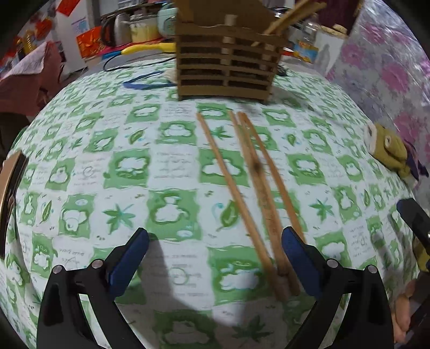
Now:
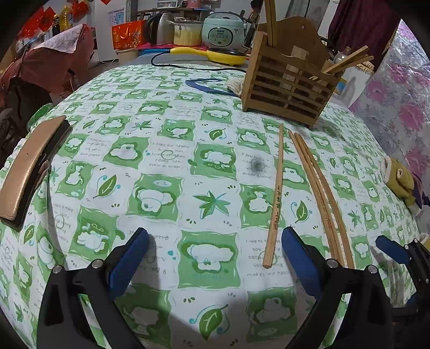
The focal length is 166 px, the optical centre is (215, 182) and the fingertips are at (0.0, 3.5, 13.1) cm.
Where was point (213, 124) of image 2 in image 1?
[136, 125]
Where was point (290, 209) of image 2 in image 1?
[212, 213]
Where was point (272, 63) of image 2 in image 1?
[197, 40]
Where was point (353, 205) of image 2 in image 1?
[321, 192]
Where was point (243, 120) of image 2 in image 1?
[171, 112]
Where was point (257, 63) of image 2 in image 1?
[177, 45]
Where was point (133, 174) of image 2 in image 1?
[63, 196]
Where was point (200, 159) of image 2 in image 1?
[114, 169]
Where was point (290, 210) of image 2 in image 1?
[211, 214]
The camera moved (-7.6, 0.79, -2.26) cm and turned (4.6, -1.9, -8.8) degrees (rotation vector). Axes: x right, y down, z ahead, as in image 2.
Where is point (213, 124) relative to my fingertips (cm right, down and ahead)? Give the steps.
In image 1: (136, 125)
Lens distortion: too large to triangulate
Depth by eye ~ 20.6 cm
Right of the camera ~ -0.3 cm
Down from the camera ~ -7.6 cm
Offset = (right, down, depth) - fingertips = (-0.3, -7.6, 20.6) - (0.0, 3.5, 13.1) = (-0.3, -11.1, 7.5) cm
Between the fingers? no
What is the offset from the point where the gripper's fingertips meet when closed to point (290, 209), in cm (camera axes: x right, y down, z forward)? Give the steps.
In image 1: (212, 213)
Lens distortion: too large to triangulate
Depth by eye ~ 14.8 cm
Right of the camera ~ 7.3 cm
Down from the camera ~ 2.6 cm
Offset = (right, down, depth) - fingertips = (7.3, 2.6, 14.8) - (0.0, 3.5, 13.1) = (7.3, -0.9, 1.7) cm
Between the fingers? no
